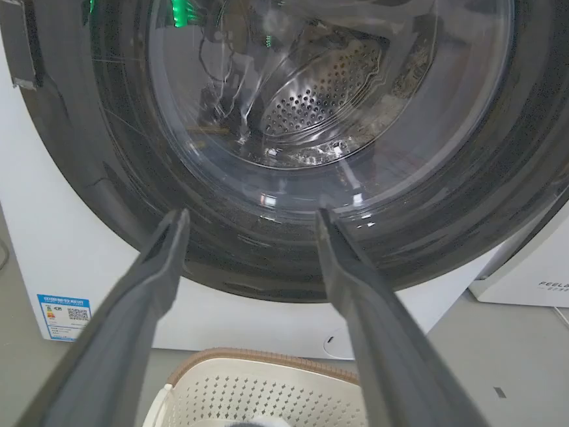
How far back from the lens is point (529, 75) (inches)? Reply in plain English. -> It's about 10.8 inches away.
Locate the perforated steel drum with one point. -> (325, 97)
